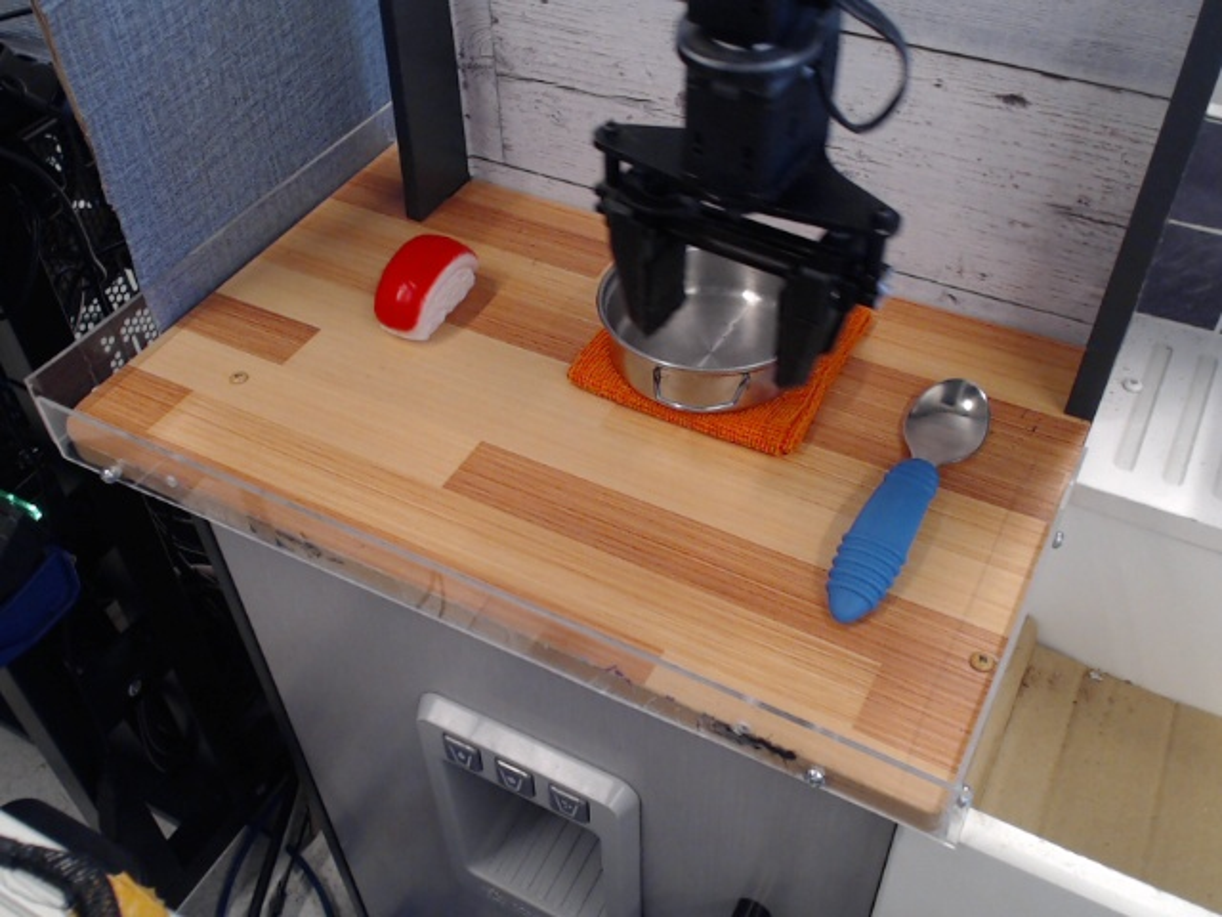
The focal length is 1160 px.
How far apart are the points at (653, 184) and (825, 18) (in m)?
0.073
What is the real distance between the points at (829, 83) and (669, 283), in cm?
8.7
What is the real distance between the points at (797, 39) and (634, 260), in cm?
9.1
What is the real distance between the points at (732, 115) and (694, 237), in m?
0.052
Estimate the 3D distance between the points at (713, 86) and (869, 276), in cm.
7.2
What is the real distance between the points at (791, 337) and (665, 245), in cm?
5.6
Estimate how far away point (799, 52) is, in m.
0.310
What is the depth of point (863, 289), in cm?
34.6
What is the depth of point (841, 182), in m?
0.347
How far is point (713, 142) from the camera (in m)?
0.336
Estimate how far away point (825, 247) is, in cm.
34.3
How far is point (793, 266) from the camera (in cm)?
34.8
